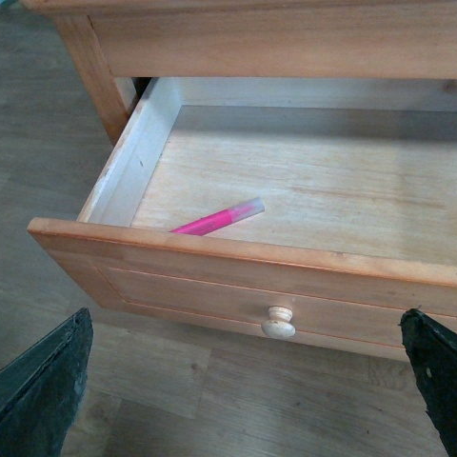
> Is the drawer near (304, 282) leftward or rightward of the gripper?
Going by the photo, right.
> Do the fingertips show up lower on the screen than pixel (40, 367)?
No.
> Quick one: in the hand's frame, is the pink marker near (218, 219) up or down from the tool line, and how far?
Shift 4.1in down.
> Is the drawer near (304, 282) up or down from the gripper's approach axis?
Move down.
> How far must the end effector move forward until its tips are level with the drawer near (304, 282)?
About 4.6in along the axis.
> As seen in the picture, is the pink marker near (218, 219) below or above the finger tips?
In the picture, the pink marker near (218, 219) is above the finger tips.
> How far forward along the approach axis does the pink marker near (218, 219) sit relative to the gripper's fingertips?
Approx. 10.0in.
